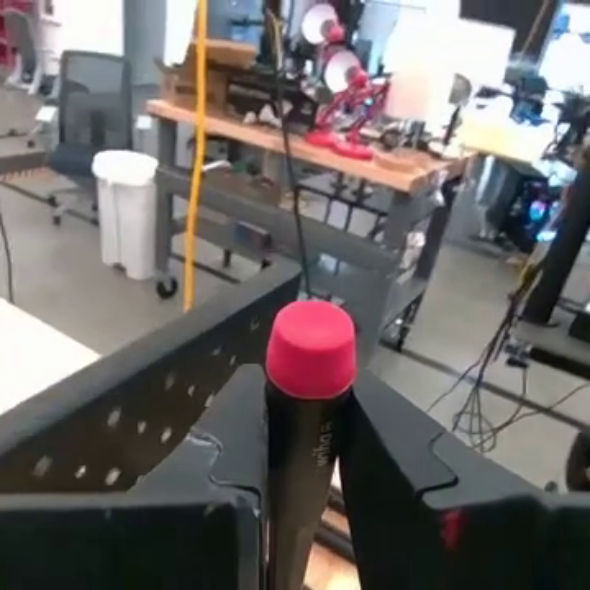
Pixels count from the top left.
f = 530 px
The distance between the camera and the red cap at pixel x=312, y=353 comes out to 9 centimetres.
